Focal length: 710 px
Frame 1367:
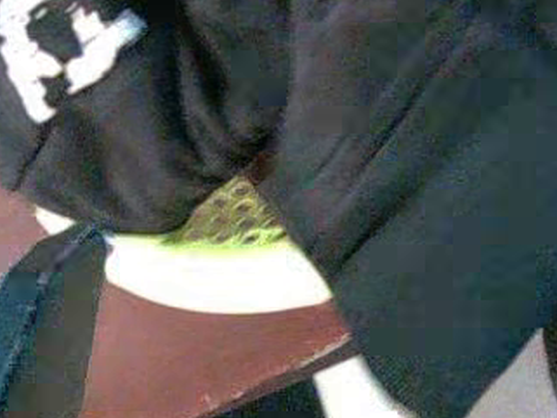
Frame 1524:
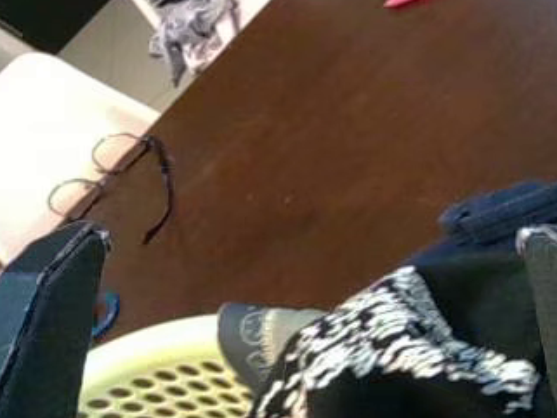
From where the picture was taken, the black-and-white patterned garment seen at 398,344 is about 0.15 m away.
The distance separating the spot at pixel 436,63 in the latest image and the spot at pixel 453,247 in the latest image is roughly 0.16 m.
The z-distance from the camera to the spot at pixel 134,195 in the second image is 0.64 m.
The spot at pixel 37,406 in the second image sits 0.08 m from the camera.
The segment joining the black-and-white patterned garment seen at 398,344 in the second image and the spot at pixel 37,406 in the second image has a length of 0.09 m.
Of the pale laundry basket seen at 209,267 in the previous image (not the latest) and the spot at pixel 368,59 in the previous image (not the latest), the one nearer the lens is the spot at pixel 368,59 in the previous image (not the latest).
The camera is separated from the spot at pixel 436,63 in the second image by 0.43 m.
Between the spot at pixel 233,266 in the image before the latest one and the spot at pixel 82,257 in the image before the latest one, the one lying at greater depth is the spot at pixel 233,266 in the image before the latest one.
